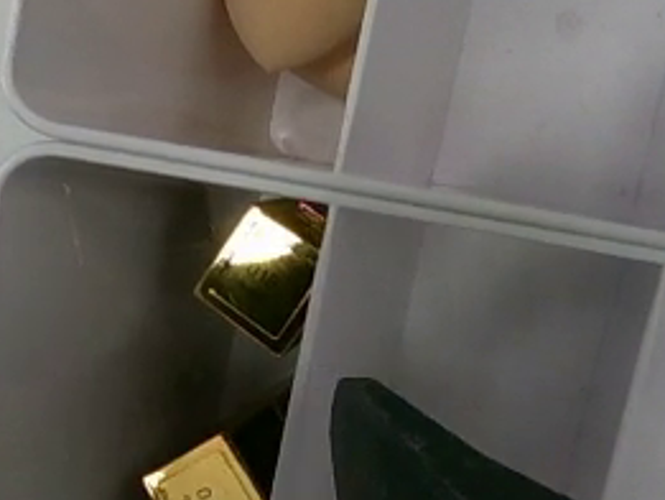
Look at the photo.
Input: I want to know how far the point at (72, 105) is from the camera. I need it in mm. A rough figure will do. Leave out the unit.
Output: 155
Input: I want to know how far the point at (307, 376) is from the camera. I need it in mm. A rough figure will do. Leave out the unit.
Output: 159
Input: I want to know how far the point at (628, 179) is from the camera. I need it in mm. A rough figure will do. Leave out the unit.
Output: 255
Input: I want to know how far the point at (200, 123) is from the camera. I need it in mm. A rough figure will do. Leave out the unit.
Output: 210
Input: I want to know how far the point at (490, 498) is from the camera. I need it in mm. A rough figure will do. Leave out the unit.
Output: 98
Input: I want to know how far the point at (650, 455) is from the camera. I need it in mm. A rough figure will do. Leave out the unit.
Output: 256
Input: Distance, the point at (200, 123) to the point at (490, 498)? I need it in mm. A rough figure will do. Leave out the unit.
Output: 129
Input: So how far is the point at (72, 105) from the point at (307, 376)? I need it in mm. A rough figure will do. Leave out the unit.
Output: 57
